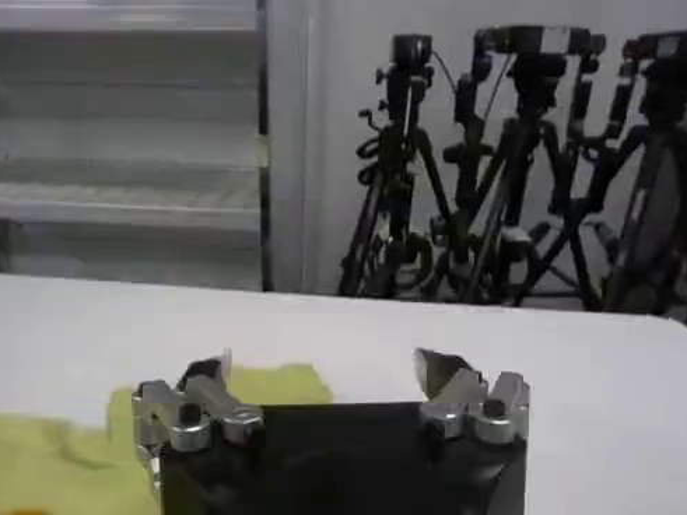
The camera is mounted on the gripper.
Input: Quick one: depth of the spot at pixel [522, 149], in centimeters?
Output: 100 centimeters.
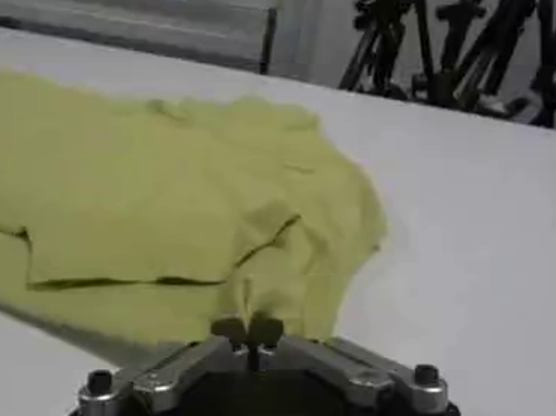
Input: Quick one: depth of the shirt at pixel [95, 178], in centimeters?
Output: 38 centimeters.
